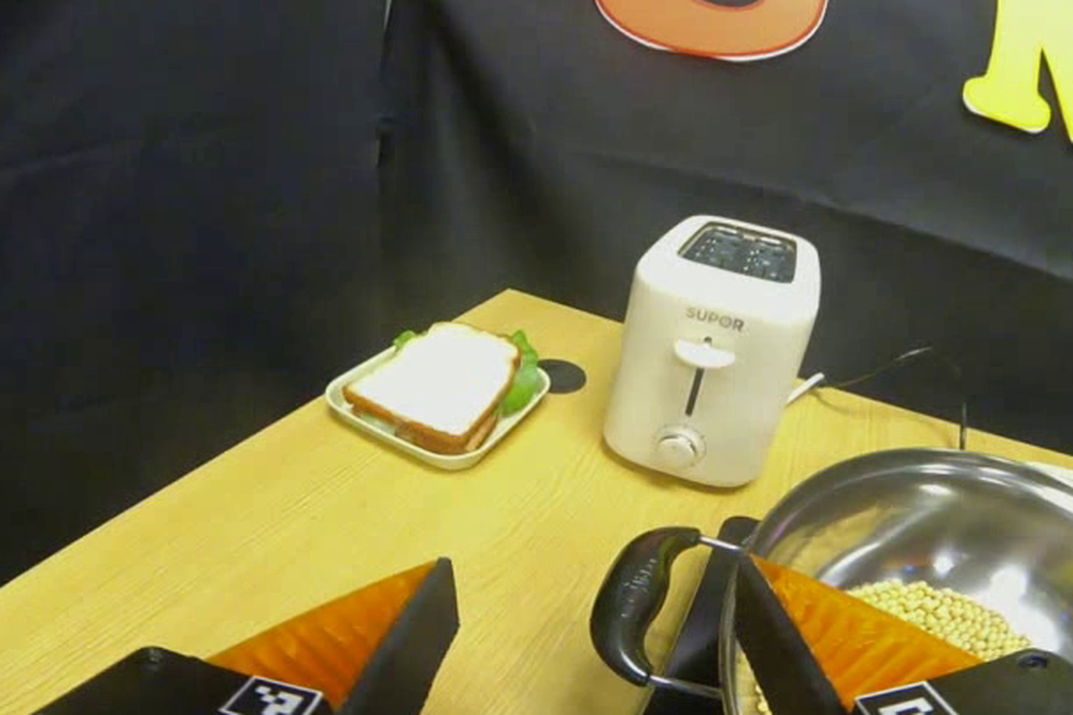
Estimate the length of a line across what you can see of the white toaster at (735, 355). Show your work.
Actual span ≈ 11.0 cm
Edge pixels: (626, 327), (797, 372)
Span in pixels = √((797 − 626)² + (372 − 327)²) = 177 px
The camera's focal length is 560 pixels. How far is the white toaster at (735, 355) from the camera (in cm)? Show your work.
Distance from the camera = focal length × actual span ÷ span in pixels = 560 × 11.0 ÷ 177 = 34.8 cm
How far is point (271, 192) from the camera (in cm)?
54.5
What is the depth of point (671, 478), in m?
0.38
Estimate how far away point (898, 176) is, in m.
0.52
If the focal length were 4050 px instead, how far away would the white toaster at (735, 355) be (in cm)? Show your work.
Distance from the camera = focal length × actual span ÷ span in pixels = 4050 × 11.0 ÷ 177 = 251.7 cm
